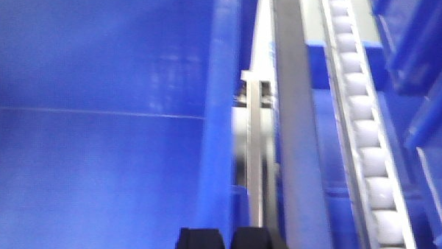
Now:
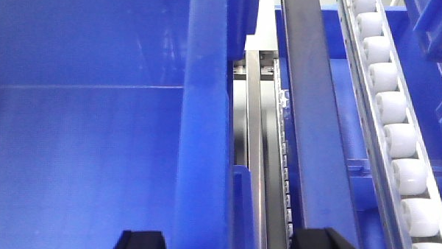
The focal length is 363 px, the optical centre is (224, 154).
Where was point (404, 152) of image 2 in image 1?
[376, 171]
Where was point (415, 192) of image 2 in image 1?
[383, 205]
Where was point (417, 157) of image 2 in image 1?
[387, 176]
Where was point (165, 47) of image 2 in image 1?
[173, 81]
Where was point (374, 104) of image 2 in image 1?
[351, 131]
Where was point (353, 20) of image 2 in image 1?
[336, 58]
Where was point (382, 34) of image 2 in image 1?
[361, 71]
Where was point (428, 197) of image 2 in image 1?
[395, 209]
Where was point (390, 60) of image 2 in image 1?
[366, 94]
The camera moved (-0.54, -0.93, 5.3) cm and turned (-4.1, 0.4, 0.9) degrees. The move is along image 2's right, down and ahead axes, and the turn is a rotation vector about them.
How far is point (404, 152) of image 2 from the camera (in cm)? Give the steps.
Same point in image 1: (376, 171)
Lens distortion: small
Without the rotation = (376, 171) rotated by (4.1, -0.4, -0.9) degrees = (373, 143)
Disparity in x = 373 − 404 = -31 px
Pixels from centre = 373 − 224 = 149 px
Depth = (focal length × move right − pixels from centre × move ahead) / disparity = (363 × (-0.54) − 149 × 5.3) / (-31) = (-196.02 − 789.7) / (-31) = -985.72 / (-31) = 31.8 cm
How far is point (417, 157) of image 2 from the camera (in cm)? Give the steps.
Same point in image 1: (387, 176)
Lens distortion: small
Without the rotation = (387, 176) rotated by (4.1, -0.4, -0.9) degrees = (384, 147)
Disparity in x = 384 − 417 = -33 px
Pixels from centre = 384 − 224 = 160 px
Depth = (focal length × move right − pixels from centre × move ahead) / disparity = (363 × (-0.54) − 160 × 5.3) / (-33) = (-196.02 − 848) / (-33) = -1044.02 / (-33) = 31.6 cm
